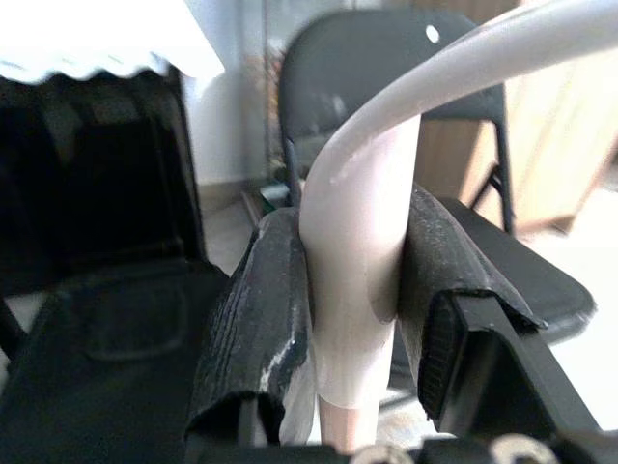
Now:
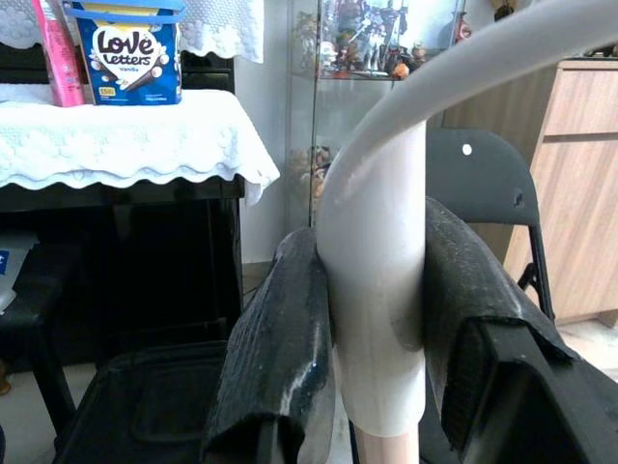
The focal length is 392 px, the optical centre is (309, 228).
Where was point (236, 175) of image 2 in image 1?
[171, 68]
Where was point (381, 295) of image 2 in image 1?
moved
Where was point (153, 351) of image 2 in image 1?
[105, 274]
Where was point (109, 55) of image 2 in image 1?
out of view
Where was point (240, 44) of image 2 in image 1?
out of view
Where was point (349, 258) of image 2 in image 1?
moved
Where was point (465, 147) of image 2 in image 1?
[430, 29]
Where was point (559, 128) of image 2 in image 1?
hidden
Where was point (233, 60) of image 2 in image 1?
out of view
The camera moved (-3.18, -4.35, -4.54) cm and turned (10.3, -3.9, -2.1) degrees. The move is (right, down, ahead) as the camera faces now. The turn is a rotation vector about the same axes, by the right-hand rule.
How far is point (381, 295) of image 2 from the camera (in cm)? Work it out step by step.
Same point in image 1: it moved, so can't triangulate
Depth by eye ≈ 7.3 cm
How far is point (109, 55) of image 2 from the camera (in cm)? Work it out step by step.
Same point in image 1: out of view, so can't triangulate
Depth by eye ≈ 59.5 cm
